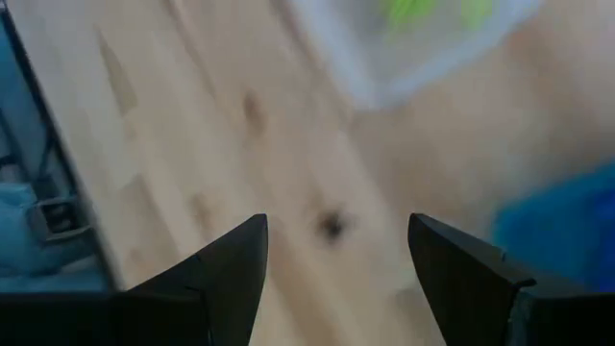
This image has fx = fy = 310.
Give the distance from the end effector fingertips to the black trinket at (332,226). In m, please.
0.167
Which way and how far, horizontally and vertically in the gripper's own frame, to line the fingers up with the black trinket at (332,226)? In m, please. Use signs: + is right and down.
(0.005, 0.084)
